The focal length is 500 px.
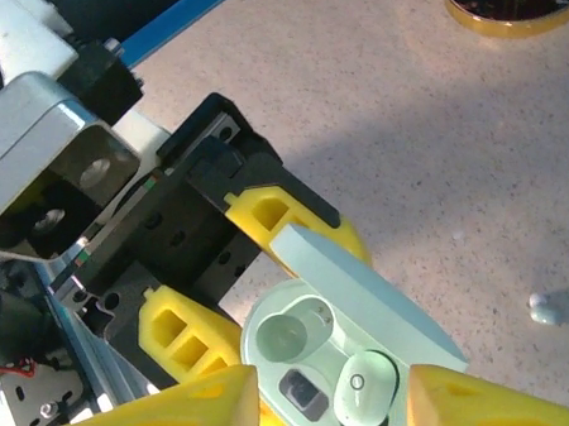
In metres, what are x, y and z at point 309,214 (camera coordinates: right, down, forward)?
(0.008, 0.000, 0.166)

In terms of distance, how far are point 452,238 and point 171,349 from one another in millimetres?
323

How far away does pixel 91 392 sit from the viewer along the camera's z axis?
0.46 meters

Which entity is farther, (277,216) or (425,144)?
(425,144)

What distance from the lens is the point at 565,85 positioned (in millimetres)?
459

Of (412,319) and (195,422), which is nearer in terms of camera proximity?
(195,422)

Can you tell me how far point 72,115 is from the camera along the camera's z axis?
123mm

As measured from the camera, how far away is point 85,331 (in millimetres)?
496

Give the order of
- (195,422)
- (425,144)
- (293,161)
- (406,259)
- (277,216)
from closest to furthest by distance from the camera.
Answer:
(195,422) → (277,216) → (406,259) → (425,144) → (293,161)

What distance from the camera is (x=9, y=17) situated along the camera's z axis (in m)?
0.14

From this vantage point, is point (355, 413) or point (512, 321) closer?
point (355, 413)

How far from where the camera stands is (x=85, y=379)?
18.48 inches

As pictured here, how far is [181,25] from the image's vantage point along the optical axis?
2.236ft

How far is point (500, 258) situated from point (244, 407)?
37.4cm

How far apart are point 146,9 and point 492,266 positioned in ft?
1.87

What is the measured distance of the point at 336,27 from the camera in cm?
58.7

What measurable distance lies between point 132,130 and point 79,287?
0.06 meters

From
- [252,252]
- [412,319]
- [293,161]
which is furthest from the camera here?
[293,161]

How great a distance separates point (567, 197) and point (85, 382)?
1.514 ft

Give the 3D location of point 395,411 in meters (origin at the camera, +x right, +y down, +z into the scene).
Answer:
(0.031, 0.055, 0.135)

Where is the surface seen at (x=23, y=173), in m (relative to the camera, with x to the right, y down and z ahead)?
(-0.061, -0.009, 0.120)

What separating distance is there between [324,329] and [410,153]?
1.172 feet

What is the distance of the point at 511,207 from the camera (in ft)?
1.38
